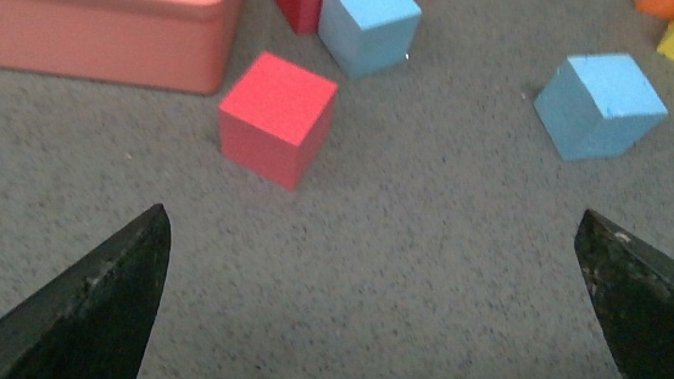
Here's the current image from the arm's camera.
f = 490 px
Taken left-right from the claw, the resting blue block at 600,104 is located 18.9 centimetres to the right.
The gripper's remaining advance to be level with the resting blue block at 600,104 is 23.4 centimetres.
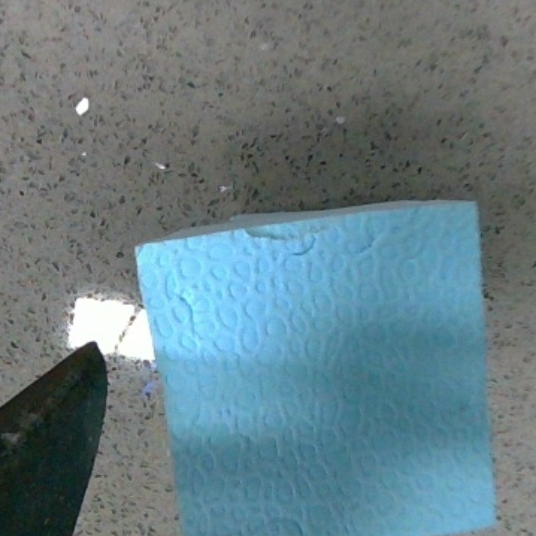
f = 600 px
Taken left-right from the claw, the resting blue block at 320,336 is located 0.6 centimetres to the left.
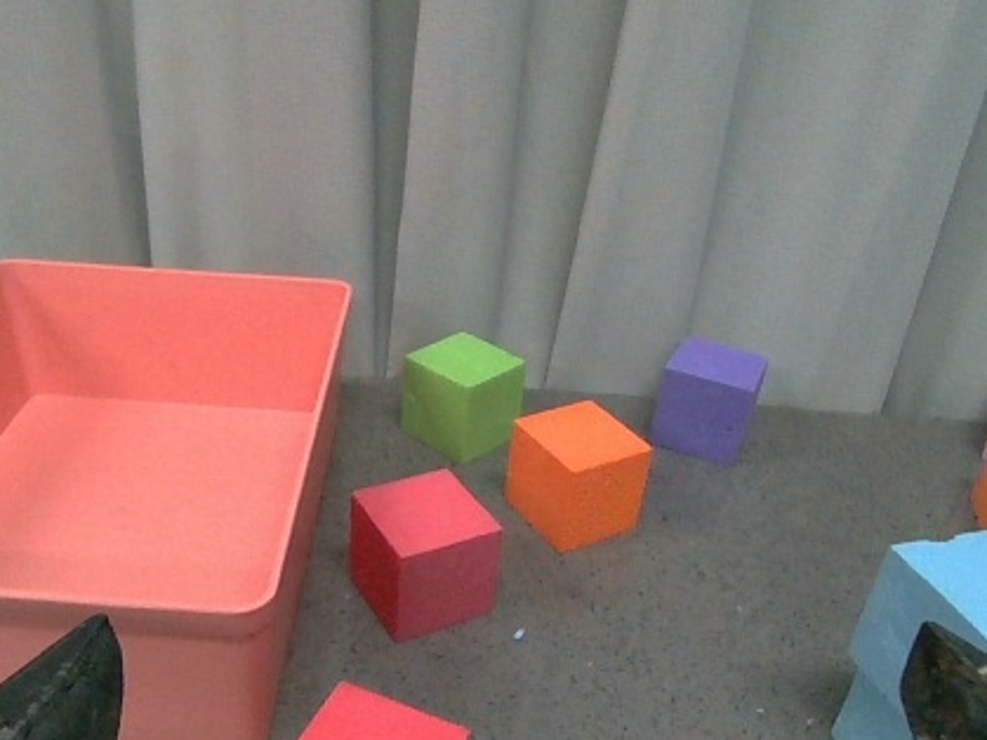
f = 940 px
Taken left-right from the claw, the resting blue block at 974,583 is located 20.9 centimetres to the right.
